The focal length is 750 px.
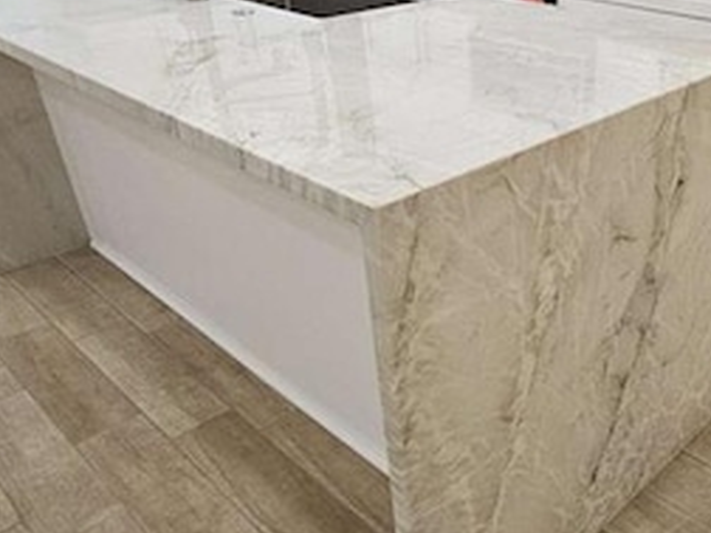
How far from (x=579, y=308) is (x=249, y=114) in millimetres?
542

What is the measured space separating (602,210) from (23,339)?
1.80 metres

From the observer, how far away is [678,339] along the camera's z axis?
138 cm

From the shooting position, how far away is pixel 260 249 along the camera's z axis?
1.68 meters

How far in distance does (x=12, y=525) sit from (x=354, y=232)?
956 millimetres

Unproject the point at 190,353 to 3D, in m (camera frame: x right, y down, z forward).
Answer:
(-0.41, 0.24, 2.16)

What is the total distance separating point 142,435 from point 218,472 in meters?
0.25

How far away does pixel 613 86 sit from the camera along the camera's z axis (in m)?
1.06

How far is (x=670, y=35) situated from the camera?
130 cm

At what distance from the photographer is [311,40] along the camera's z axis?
1.37 metres

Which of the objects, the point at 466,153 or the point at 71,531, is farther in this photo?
the point at 71,531

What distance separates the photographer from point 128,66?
129cm

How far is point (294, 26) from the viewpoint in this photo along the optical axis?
1.48 m

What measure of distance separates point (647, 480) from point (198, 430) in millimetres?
1039

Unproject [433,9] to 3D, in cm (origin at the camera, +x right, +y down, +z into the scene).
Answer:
(17, -53, 156)

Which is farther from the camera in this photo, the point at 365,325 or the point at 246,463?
the point at 246,463

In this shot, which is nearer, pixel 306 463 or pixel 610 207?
pixel 610 207

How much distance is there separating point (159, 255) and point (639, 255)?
151cm

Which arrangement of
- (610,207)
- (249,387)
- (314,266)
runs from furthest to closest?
1. (249,387)
2. (314,266)
3. (610,207)

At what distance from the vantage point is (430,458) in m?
0.99

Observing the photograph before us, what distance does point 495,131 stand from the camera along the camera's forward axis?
3.03 ft

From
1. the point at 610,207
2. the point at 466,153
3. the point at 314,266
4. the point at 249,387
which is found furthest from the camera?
the point at 249,387

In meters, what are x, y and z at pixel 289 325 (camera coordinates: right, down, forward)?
(-0.13, 0.13, 1.75)
